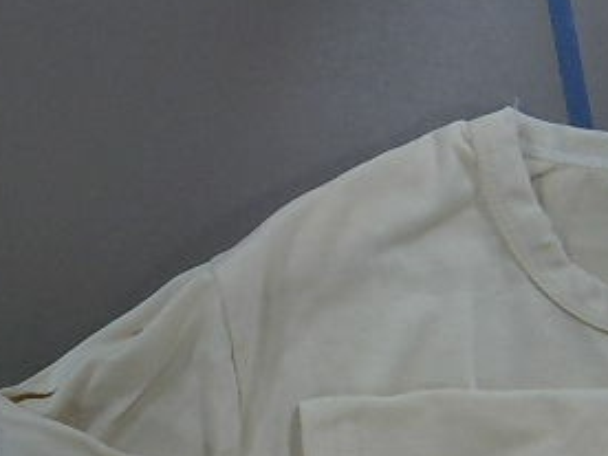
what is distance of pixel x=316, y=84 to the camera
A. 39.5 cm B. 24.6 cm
A.
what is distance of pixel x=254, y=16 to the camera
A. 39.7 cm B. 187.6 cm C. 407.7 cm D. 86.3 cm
A.
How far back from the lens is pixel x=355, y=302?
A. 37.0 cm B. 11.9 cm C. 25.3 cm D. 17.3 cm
A.
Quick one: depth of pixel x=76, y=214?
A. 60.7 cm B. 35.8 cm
B.
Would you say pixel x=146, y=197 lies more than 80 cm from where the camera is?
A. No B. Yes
A.
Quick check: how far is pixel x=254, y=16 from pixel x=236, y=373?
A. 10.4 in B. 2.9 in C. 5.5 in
C.
